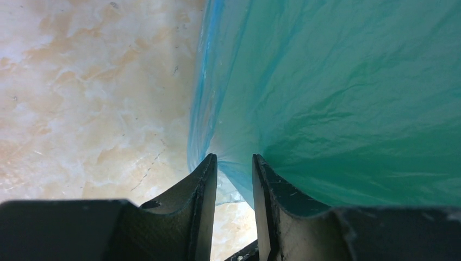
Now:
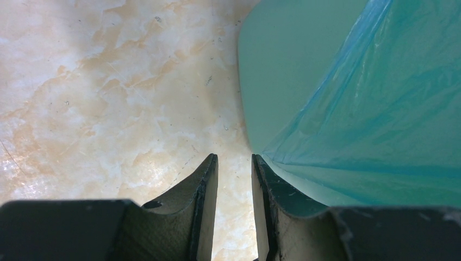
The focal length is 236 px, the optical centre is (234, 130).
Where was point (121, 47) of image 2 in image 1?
[74, 36]
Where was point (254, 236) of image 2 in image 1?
[234, 229]
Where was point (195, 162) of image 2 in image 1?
[165, 157]
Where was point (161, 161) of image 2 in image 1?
[128, 157]
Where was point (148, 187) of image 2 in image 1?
[116, 185]
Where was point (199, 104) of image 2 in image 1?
[166, 96]
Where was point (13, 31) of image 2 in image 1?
out of view
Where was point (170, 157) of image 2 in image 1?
[138, 153]
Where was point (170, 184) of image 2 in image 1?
[140, 181]
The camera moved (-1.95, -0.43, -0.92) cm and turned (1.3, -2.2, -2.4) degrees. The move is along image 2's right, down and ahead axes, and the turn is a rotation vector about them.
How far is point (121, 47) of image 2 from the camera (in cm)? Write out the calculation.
In image 1: (74, 36)
Lens distortion: small
Without the rotation = (74, 36) rotated by (-1.3, 2.2, 2.4) degrees = (92, 38)
Shift in x = 92 − 121 = -29 px
Pixels from centre = 92 − 234 = -142 px
Depth = (focal length × move right − pixels from centre × move ahead) ÷ shift = (236 × (-1.95) − (-142) × (-0.92)) ÷ (-29) = (-460.2 − 130.64) ÷ (-29) = -590.84 ÷ (-29) = 20.4 cm
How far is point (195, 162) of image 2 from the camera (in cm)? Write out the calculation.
In image 1: (165, 157)
Lens distortion: small
Without the rotation = (165, 157) rotated by (-1.3, 2.2, 2.4) degrees = (173, 159)
Shift in x = 173 − 195 = -22 px
Pixels from centre = 173 − 234 = -61 px
Depth = (focal length × move right − pixels from centre × move ahead) ÷ shift = (236 × (-1.95) − (-61) × (-0.92)) ÷ (-22) = (-460.2 − 56.12) ÷ (-22) = -516.32 ÷ (-22) = 23.5 cm
